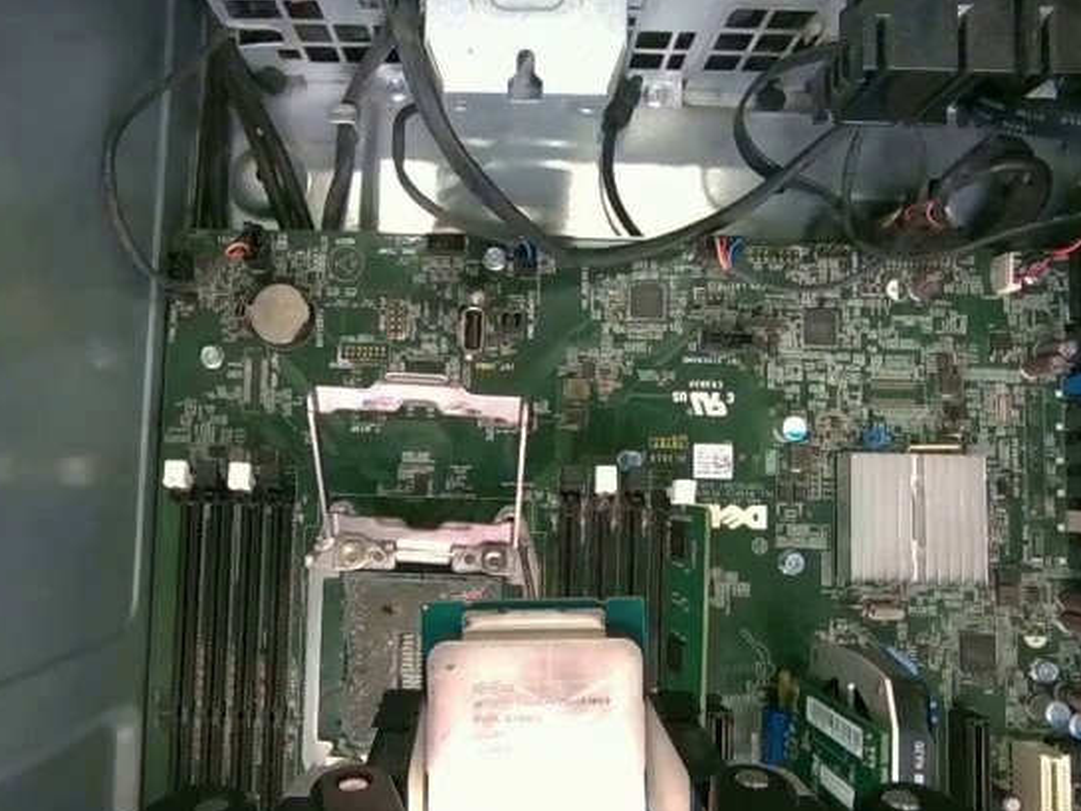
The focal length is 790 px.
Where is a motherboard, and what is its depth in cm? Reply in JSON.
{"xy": [830, 468], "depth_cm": 25.9}
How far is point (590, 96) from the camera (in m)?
0.19
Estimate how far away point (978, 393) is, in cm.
26.0
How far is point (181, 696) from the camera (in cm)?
25.5
